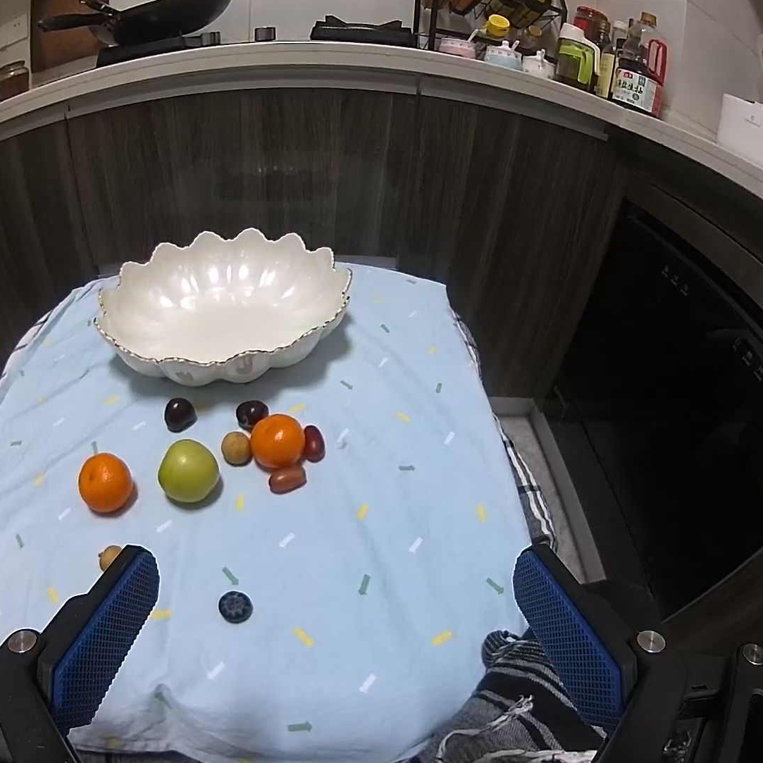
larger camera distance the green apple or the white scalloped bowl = white scalloped bowl
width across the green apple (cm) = 4
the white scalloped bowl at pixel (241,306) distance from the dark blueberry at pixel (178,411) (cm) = 20
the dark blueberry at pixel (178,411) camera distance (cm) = 38
